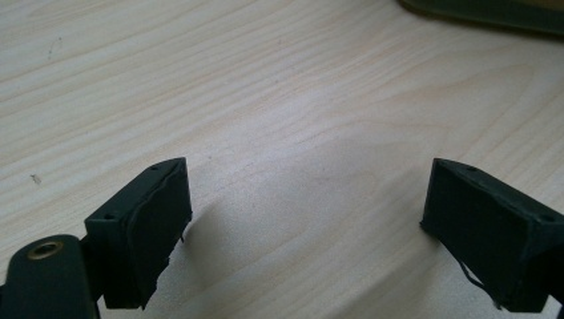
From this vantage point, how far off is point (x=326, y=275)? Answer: ~3.7in
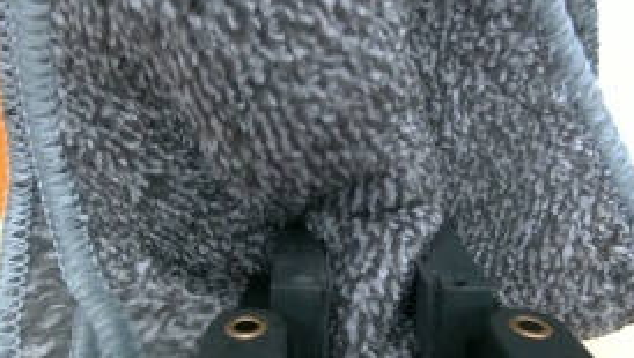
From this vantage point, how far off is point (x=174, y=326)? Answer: ~3.6in
